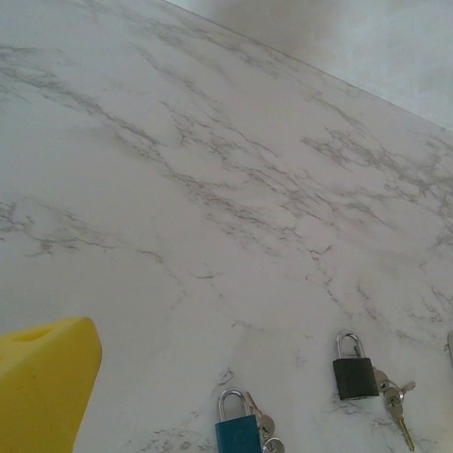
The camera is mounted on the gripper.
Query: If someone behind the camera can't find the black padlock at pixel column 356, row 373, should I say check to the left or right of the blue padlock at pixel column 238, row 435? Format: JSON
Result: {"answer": "right"}
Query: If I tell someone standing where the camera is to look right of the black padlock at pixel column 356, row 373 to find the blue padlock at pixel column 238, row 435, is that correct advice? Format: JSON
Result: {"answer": "no"}
